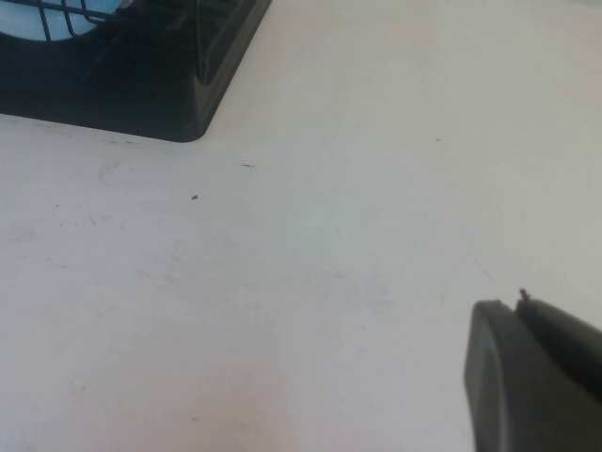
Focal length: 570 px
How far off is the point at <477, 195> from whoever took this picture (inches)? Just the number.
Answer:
14.2
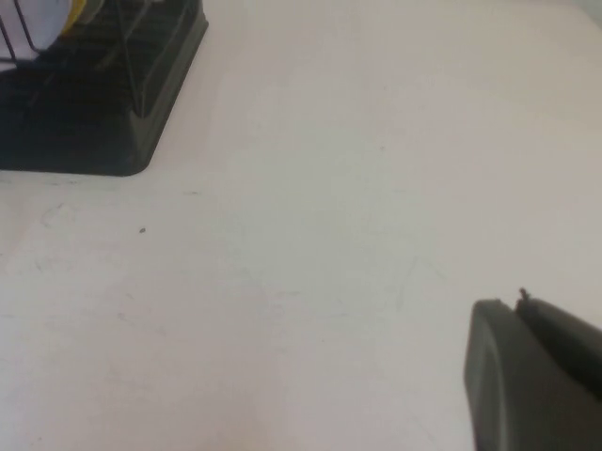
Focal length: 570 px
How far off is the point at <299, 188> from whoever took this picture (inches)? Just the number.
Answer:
14.7
